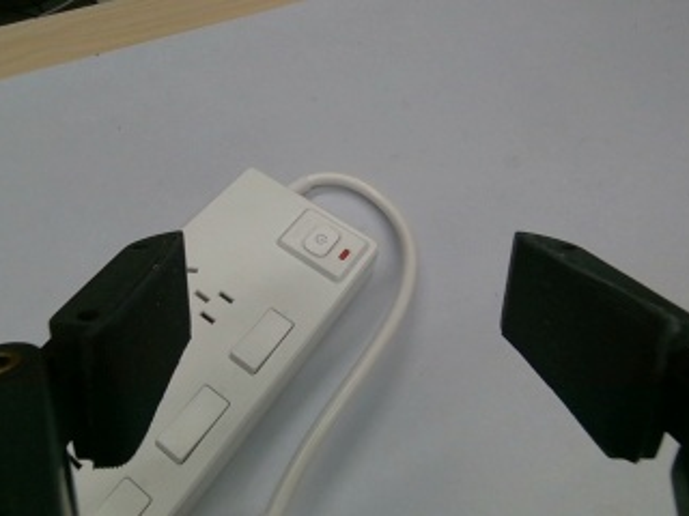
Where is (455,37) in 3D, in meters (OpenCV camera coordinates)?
(0.087, -0.175, 0.374)

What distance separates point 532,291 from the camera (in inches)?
3.91

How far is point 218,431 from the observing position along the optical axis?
7.17 inches

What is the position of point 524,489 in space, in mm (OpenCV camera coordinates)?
(78, 101, 207)

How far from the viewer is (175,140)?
29.2 centimetres

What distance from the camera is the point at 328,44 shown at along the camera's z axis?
357 millimetres

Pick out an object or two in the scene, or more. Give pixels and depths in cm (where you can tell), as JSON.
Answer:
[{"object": "power strip", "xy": [235, 353], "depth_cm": 19.7}, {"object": "red light", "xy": [345, 254], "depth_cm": 22.8}, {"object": "cord", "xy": [388, 332]}]

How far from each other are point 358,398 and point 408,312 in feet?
0.17

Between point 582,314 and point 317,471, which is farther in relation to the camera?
point 317,471

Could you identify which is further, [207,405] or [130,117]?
[130,117]

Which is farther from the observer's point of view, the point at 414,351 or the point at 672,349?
the point at 414,351

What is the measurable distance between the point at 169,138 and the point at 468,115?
0.663 feet

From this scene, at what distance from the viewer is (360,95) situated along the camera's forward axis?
32.9 centimetres

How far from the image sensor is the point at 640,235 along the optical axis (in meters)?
0.29

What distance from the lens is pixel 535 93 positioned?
1.140 feet

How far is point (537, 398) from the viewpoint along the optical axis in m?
0.23

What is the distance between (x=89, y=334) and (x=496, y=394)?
7.95 inches

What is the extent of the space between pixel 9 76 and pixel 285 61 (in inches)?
7.72
